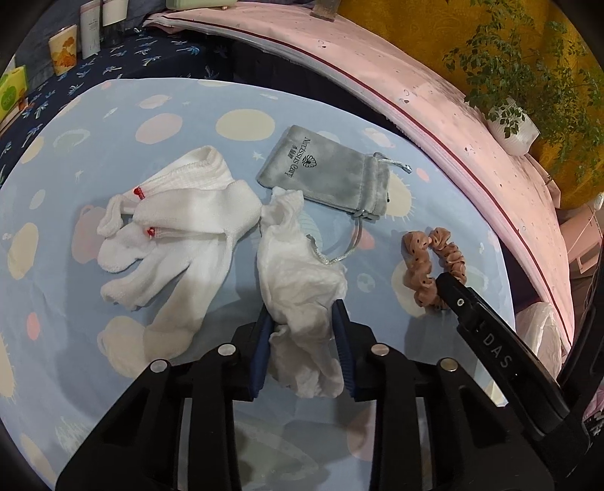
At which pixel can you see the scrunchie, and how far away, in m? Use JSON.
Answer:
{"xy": [419, 268], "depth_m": 0.154}

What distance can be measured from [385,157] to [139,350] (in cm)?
25.9

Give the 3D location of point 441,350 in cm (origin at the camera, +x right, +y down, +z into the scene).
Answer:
(10.6, 8.1, 14.3)

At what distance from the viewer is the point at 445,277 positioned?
0.489 ft

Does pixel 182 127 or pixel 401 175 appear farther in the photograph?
pixel 401 175

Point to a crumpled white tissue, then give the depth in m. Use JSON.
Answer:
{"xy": [298, 279], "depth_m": 0.116}

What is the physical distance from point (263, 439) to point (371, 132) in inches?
11.55

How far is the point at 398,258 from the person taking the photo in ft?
0.549

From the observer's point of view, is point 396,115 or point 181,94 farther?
point 396,115

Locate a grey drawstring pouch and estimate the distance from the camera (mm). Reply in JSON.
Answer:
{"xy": [328, 177], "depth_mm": 178}

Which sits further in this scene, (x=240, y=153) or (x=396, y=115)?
(x=396, y=115)

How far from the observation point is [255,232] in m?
0.143

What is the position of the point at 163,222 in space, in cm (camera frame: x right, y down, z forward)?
(-6.9, -1.1, 10.0)

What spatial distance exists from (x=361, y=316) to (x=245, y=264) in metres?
0.078

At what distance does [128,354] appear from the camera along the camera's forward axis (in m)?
0.088

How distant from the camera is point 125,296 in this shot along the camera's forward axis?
0.088 m

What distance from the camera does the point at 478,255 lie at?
0.206m

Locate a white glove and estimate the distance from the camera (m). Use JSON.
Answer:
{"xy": [170, 234], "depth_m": 0.107}

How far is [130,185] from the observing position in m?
0.130

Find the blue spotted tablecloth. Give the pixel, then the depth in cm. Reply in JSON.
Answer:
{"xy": [188, 98], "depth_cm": 18.8}

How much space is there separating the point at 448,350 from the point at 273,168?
19.8 centimetres

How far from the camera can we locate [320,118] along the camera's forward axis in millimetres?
220
